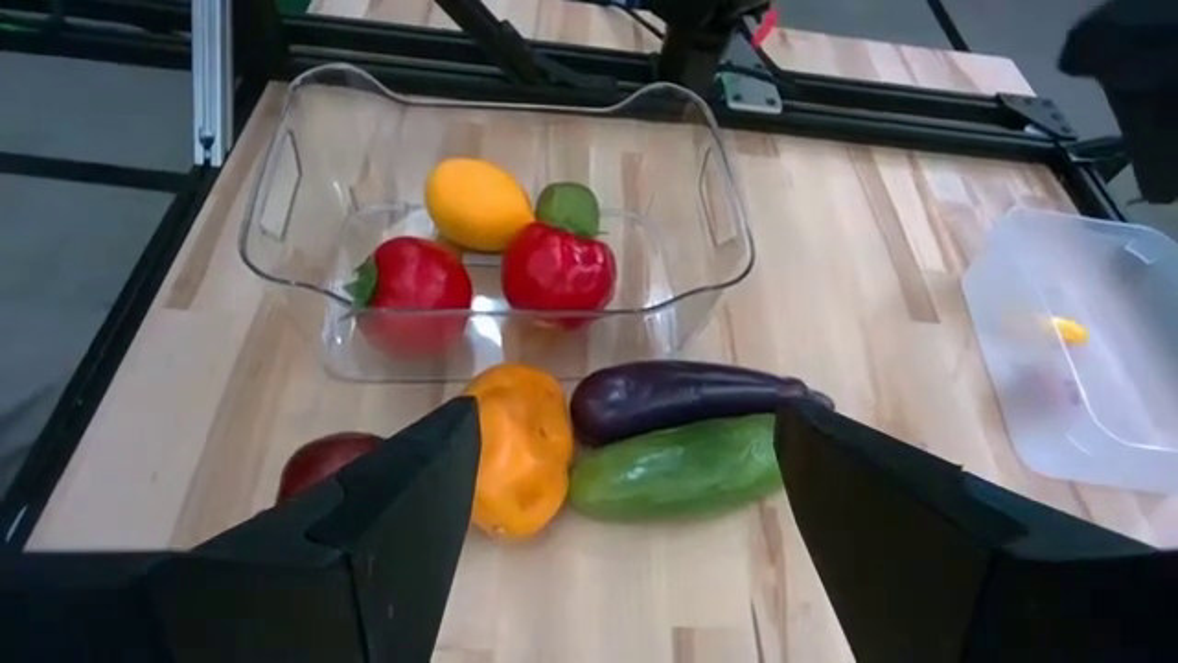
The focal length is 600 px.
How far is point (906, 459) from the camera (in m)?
0.081
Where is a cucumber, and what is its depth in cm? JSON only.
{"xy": [672, 466], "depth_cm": 31.5}
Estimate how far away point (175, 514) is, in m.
0.303
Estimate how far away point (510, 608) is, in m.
0.298
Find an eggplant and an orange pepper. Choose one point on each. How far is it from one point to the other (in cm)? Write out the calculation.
Eggplant: pixel (681, 391), depth ≈ 34.2 cm
Orange pepper: pixel (518, 448), depth ≈ 28.4 cm
Difference in the image plane ≈ 8.9 cm
Depth difference = 34.2 − 28.4 = 5.8 cm
Total distance = √(difference in the image plane² + depth difference²) = √(8.9² + 5.8²) = 10.6 cm
